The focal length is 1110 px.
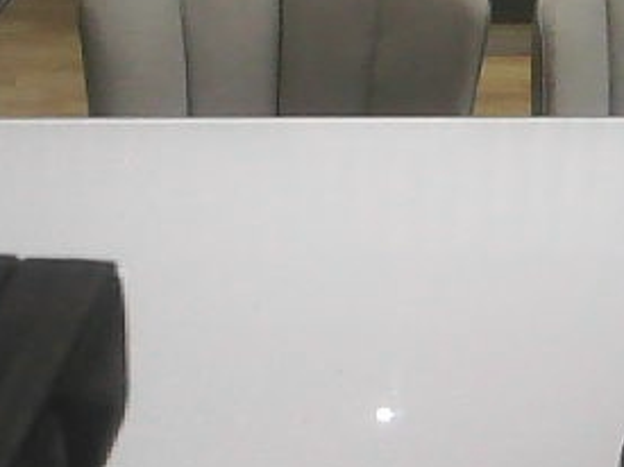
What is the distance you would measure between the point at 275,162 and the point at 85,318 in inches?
30.33

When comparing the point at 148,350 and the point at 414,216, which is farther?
the point at 414,216

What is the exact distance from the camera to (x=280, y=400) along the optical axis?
60.1cm

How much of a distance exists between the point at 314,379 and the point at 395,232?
0.180 m

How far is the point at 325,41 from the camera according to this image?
1.404m

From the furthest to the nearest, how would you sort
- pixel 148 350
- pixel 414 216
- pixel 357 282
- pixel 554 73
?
1. pixel 554 73
2. pixel 414 216
3. pixel 357 282
4. pixel 148 350

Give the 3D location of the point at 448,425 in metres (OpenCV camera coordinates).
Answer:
(0.070, 0.097, 0.579)

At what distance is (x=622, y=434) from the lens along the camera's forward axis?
57.1 centimetres

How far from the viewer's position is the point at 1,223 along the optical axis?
0.773m

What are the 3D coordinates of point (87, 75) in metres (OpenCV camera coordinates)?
(-0.258, -0.184, 1.320)

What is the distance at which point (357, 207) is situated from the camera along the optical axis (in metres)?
0.802

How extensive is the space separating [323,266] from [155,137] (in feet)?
0.814

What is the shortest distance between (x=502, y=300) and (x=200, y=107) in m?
0.784

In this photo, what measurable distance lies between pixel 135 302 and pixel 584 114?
0.828 m

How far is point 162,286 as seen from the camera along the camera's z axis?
2.313ft

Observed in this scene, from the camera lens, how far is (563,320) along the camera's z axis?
66.9 centimetres

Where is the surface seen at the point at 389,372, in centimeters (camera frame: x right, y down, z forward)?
(4.3, 7.5, 62.2)

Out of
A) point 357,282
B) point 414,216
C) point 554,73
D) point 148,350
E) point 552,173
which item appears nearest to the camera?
point 148,350

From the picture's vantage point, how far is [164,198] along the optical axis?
2.665 feet

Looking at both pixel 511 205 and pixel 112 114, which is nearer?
pixel 511 205

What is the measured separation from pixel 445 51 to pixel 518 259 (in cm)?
63.9

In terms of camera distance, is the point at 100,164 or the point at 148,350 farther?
the point at 100,164

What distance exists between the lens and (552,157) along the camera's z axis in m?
0.889
